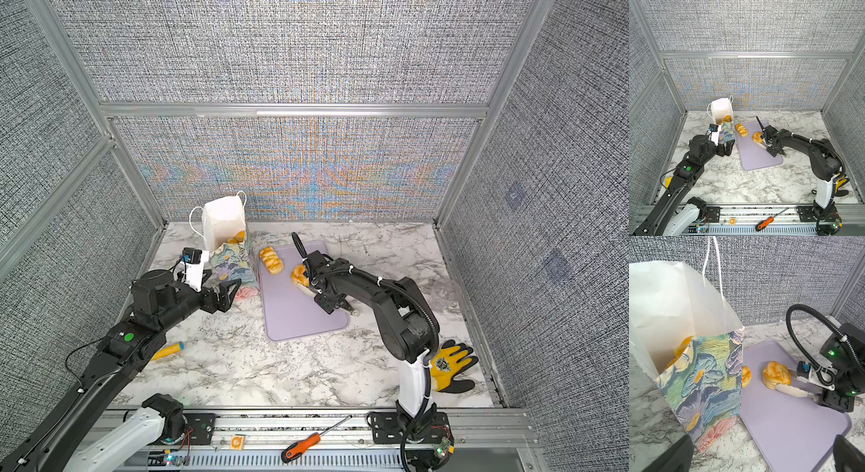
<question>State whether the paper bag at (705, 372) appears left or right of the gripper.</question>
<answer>Left.</answer>
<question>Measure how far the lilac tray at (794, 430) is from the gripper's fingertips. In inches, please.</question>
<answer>12.3 in.</answer>
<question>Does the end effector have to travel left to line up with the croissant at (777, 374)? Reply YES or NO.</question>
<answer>NO.</answer>
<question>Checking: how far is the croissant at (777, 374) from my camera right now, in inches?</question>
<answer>16.2 in.</answer>
